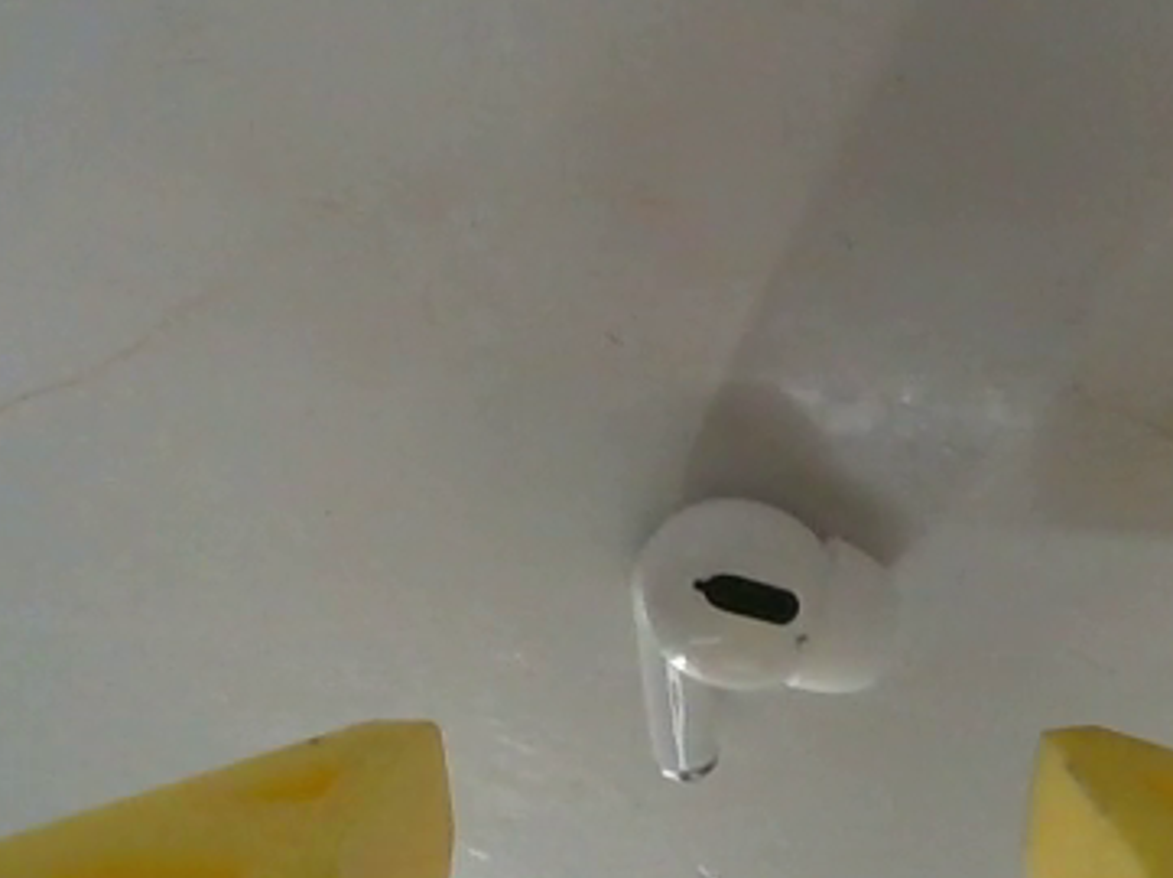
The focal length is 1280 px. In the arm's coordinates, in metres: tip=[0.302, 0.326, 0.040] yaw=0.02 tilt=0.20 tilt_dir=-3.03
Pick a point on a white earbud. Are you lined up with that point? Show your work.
White earbud: pixel (752, 603)
Going straight down, the gripper lands at: (766, 685)
Offset right in the picture ≈ -0.001 m
Offset up in the picture ≈ 0.008 m
Picture right, in the arm's axes = (cos(yaw), sin(yaw)) = (cos(0.02), sin(0.02)) = (1.000, 0.020)
Picture up, in the arm's axes = (-sin(yaw), cos(yaw)) = (-0.020, 1.000)
Move = offset right · picture right + offset up · picture up = -0.001 · (1.000, 0.020) + 0.008 · (-0.020, 1.000) = (-0.001, 0.008) m
Target = tip + move = (0.302, 0.326) + (-0.001, 0.008) = (0.301, 0.334) m
Length of the move = √((-0.001)² + 0.008²) = 0.008 m
Lined up (within 0.02 m)? 0.008 < 0.02, so yes
